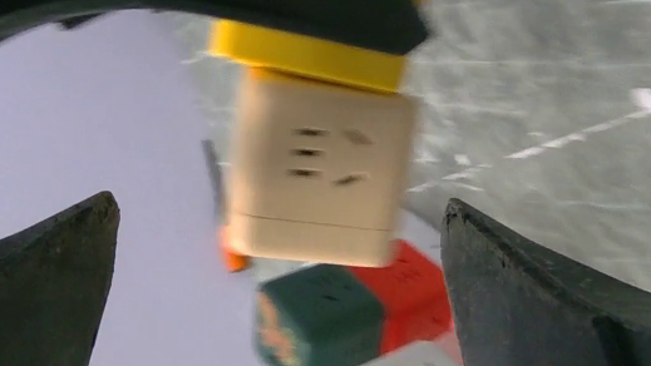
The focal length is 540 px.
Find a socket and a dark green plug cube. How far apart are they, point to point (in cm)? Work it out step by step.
Socket: at (324, 133), depth ~ 16.2 cm
Dark green plug cube: at (320, 313), depth ~ 29.3 cm
Offset in the image plane ~ 9.6 cm
Depth offset = 29.3 - 16.2 = 13.1 cm
Distance = sqrt(offset in the image plane**2 + depth offset**2) = sqrt(9.6**2 + 13.1**2) = 16.2 cm
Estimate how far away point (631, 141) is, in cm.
25.9
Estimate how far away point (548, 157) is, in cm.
30.1
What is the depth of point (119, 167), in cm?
70.2
